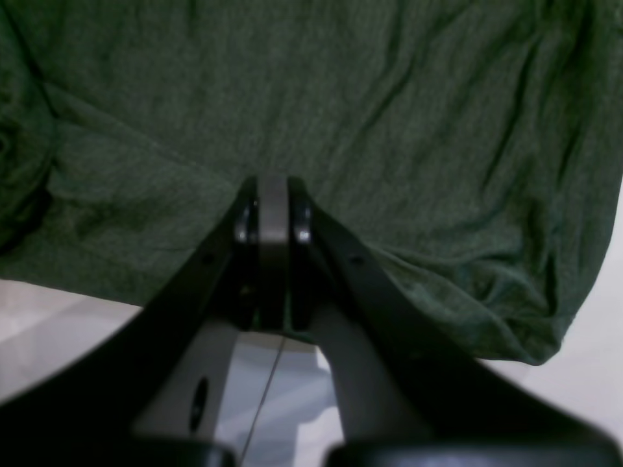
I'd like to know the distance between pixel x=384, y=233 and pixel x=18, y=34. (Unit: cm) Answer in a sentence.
Pixel x=384, y=233 and pixel x=18, y=34 sit about 19.6 cm from each other.

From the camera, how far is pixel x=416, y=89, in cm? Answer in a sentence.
Seen from the camera, pixel x=416, y=89 lies at a depth of 17.7 cm.

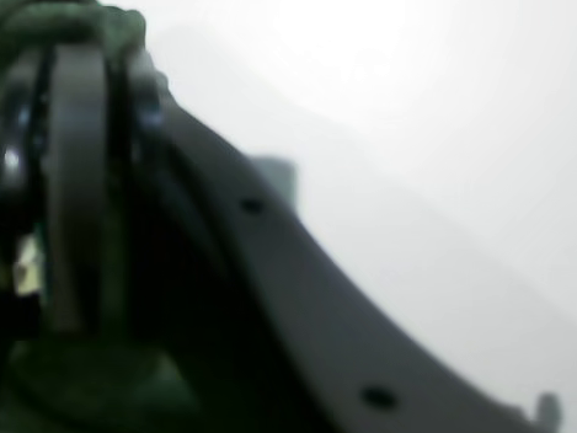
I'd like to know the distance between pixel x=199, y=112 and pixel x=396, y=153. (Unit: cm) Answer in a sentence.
Pixel x=199, y=112 and pixel x=396, y=153 sit about 5.0 cm from each other.

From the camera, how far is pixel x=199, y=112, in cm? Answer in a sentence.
Seen from the camera, pixel x=199, y=112 lies at a depth of 17.8 cm.

